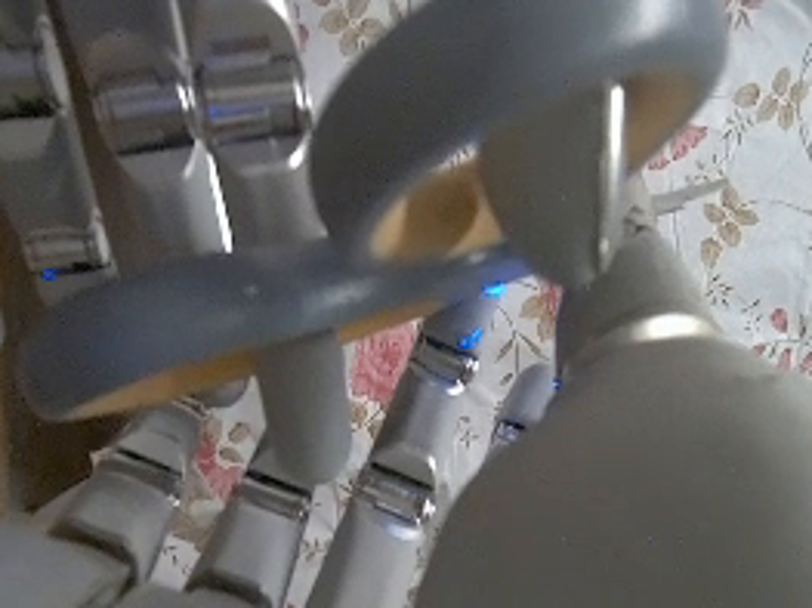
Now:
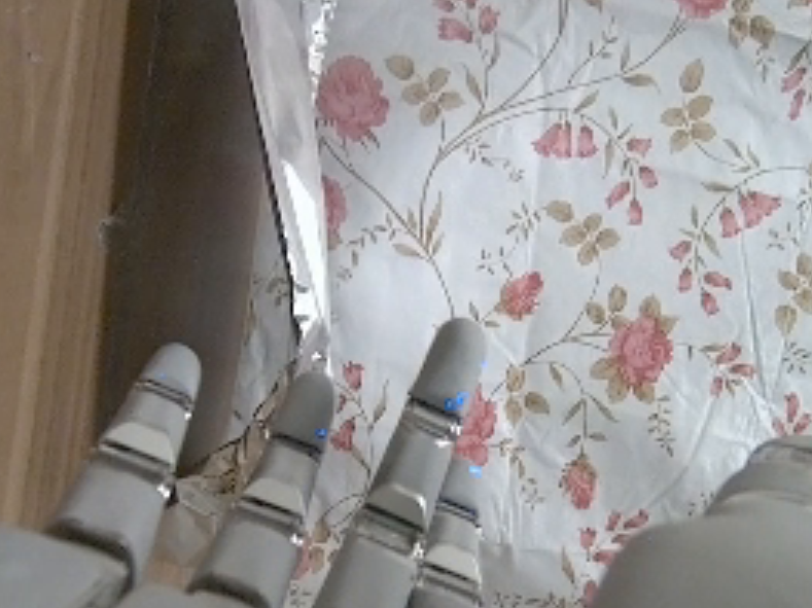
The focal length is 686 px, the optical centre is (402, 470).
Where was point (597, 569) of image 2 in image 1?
hidden
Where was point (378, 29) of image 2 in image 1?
out of view
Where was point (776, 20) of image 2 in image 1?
out of view
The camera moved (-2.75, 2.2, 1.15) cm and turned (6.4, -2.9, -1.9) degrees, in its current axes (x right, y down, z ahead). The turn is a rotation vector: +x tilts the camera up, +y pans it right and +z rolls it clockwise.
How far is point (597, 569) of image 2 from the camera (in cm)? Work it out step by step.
Match in image 1: hidden, so can't triangulate
Depth by eye ≈ 65.1 cm
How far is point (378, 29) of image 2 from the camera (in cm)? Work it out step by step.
Match in image 1: out of view, so can't triangulate
Depth by eye ≈ 58.8 cm
